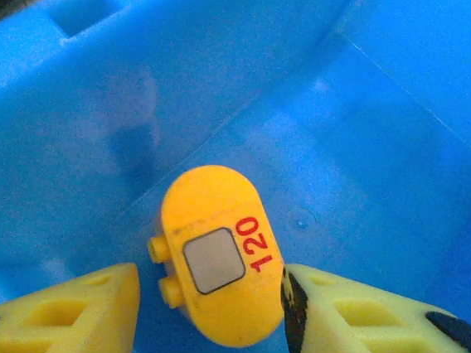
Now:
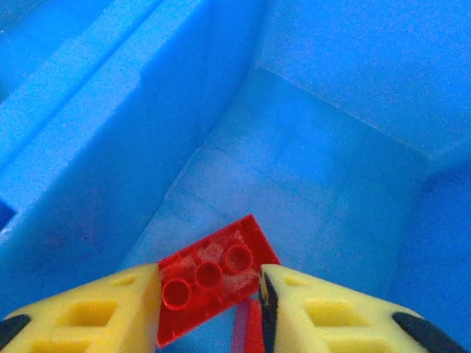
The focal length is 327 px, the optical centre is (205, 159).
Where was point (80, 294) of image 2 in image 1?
on the gripper
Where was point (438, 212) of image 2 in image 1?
out of view
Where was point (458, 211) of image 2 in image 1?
out of view
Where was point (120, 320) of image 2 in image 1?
on the gripper
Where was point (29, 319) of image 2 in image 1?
on the gripper
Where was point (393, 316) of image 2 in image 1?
on the gripper
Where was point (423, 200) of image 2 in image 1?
out of view
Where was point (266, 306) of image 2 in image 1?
on the gripper
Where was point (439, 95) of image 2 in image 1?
out of view
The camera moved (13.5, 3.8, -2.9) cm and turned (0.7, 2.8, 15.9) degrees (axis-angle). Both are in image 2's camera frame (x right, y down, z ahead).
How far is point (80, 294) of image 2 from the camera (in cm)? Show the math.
Same point in image 1: it moves with the camera, so can't triangulate
Estimated depth: about 7.2 cm
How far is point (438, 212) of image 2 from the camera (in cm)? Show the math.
Same point in image 1: out of view, so can't triangulate
Estimated depth: about 17.1 cm
